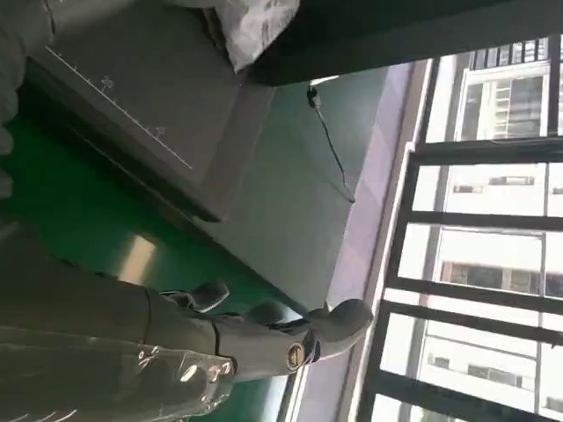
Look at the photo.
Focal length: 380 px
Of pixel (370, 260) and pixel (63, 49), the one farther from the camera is pixel (370, 260).
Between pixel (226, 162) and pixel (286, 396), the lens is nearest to pixel (226, 162).
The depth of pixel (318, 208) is 485 mm.
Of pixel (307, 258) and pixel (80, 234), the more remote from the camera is pixel (307, 258).
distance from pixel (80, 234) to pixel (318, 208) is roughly 282 mm
